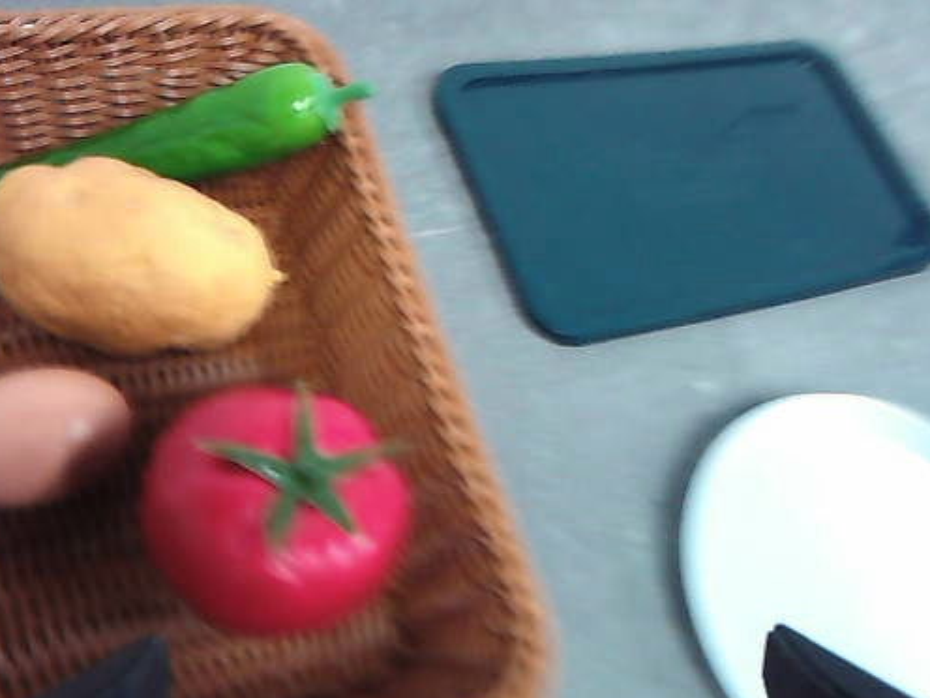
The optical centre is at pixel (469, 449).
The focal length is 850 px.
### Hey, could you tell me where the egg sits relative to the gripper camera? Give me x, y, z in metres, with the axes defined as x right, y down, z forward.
(-0.139, -0.003, 0.267)

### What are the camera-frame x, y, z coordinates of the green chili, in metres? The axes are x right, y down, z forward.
(-0.083, -0.121, 0.317)

